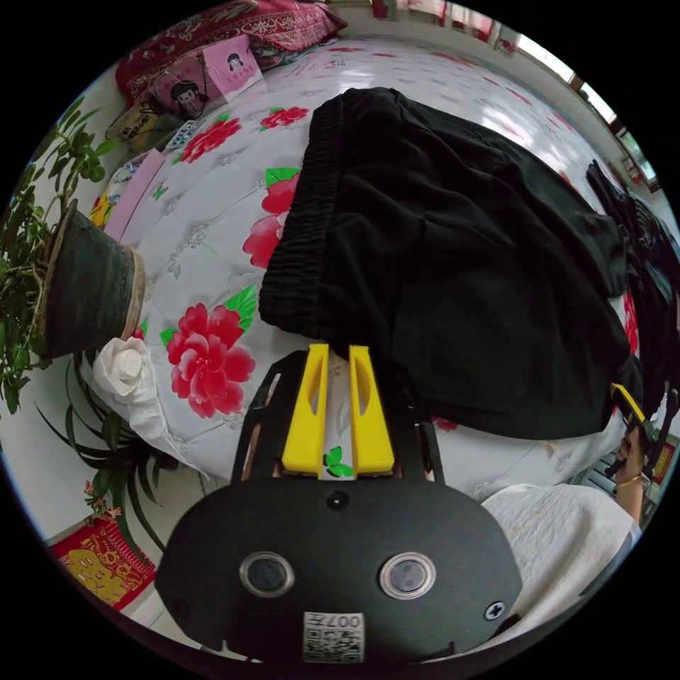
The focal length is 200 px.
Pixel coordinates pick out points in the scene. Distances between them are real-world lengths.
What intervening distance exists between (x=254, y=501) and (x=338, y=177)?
0.235 meters

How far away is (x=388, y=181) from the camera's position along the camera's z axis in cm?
14.8

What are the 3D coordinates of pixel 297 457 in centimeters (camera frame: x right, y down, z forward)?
(-1.5, 3.9, 6.2)

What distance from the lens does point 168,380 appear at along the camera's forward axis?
0.170m

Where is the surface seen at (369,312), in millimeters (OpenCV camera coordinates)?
(20, -25, 143)

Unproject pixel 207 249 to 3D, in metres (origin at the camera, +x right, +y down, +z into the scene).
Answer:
(-0.143, -0.102, 0.168)

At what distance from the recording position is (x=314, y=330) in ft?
0.484

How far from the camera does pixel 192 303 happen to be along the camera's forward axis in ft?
0.559

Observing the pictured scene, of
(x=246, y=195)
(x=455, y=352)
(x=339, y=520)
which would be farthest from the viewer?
(x=246, y=195)

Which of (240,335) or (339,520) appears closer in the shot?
(339,520)

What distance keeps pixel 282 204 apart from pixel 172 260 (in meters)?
0.150

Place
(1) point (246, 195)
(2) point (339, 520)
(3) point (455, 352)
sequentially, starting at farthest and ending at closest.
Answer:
(1) point (246, 195) > (3) point (455, 352) > (2) point (339, 520)

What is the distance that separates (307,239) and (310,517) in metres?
0.175

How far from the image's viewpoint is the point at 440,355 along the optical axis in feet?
0.464

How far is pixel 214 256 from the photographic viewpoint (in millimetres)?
167

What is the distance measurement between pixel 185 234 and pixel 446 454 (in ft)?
1.192

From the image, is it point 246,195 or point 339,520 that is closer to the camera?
point 339,520

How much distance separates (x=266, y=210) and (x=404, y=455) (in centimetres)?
22.2

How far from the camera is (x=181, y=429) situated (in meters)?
0.166

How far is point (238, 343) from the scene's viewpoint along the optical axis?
0.541ft

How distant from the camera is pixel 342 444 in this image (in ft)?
0.504

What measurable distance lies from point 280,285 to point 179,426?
19.1cm

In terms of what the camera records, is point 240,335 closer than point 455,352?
No
